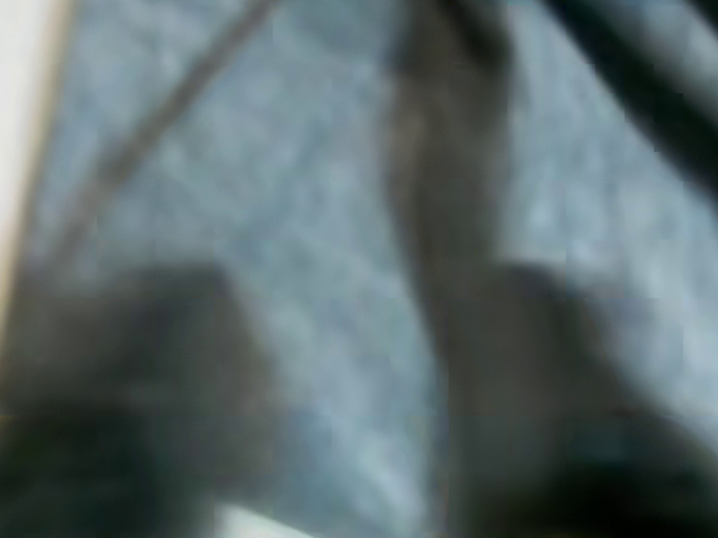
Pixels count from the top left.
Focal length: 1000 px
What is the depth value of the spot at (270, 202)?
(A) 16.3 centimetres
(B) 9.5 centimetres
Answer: (A)
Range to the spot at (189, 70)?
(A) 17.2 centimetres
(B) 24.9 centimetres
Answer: (A)
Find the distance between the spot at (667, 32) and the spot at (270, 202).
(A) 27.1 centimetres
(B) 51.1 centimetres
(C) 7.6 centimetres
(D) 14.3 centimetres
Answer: (C)
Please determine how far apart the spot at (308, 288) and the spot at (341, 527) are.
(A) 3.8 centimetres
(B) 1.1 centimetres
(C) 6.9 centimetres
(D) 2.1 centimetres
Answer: (A)
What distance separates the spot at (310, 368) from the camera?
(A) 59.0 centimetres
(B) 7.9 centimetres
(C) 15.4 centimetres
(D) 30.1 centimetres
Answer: (C)
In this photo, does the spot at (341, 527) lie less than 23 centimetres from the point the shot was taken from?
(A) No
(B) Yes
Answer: (B)
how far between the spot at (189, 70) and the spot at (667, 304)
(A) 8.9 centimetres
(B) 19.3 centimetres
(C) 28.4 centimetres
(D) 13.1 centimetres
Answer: (A)
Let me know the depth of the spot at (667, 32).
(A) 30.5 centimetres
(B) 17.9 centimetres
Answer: (B)
